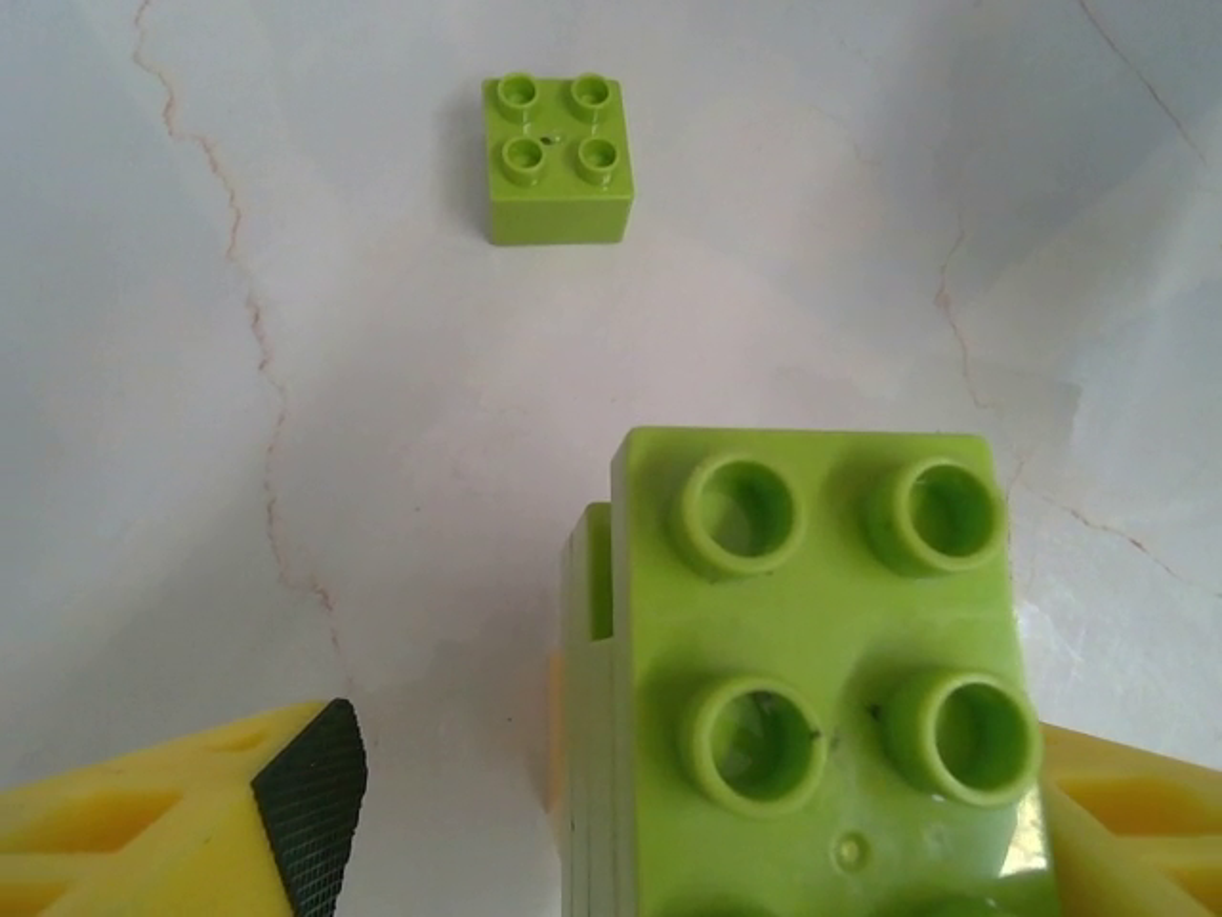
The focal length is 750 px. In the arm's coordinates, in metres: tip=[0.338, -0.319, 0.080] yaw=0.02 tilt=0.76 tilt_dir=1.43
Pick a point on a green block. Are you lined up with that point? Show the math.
Green block: pixel (812, 669)
Where the gripper would land if lowered vertically: (624, 736)
Gap right in the picture ≈ 0.008 m
Gap up in the picture ≈ 0.006 m
Picture right, in the arm's axes = (cos(yaw), sin(yaw)) = (cos(0.02), sin(0.02)) = (1.000, 0.020)
Picture up, in the arm's axes = (-sin(yaw), cos(yaw)) = (-0.020, 1.000)
Move = gap right × picture right + gap up × picture up = 0.008 × (1.000, 0.020) + 0.006 × (-0.020, 1.000) = (0.008, 0.006) m
New position = tip + move = (0.338, -0.319) + (0.008, 0.006) = (0.346, -0.313) m
Length of the move = √(0.008² + 0.006²) = 0.010 m
Lined up (within 0.02 m)? 0.010 < 0.02, so yes
